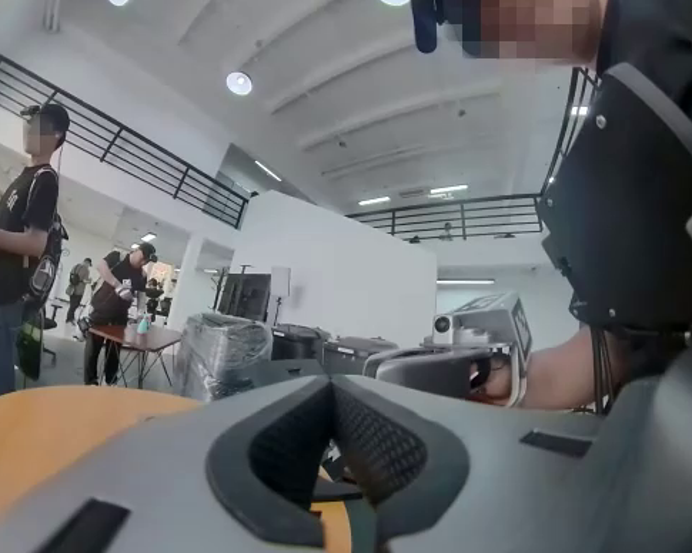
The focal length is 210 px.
Note to self: check how much farther point (204, 195) is from the camera than point (236, 335). Report lengths in m.
3.39
How far back from the lens is point (169, 208), in m?
4.19
With point (347, 288) as zero, what's the depth of point (482, 184), in m?
4.27
Give me the range from the camera to point (164, 103). Report lengths in m.
3.62
